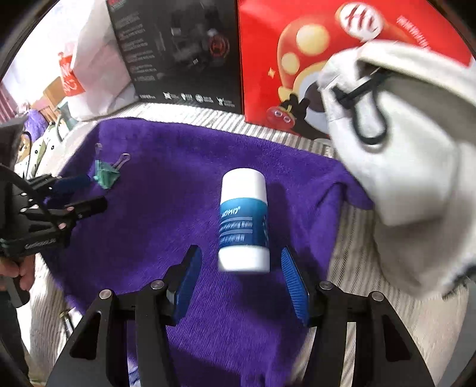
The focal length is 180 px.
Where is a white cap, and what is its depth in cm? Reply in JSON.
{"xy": [242, 182], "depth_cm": 13.4}
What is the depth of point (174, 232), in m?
0.156
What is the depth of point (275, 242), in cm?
14.7
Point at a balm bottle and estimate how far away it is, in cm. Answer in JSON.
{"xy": [243, 251], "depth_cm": 11.1}
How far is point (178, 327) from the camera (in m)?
0.118
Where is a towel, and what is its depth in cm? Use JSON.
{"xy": [240, 333], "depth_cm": 11.5}
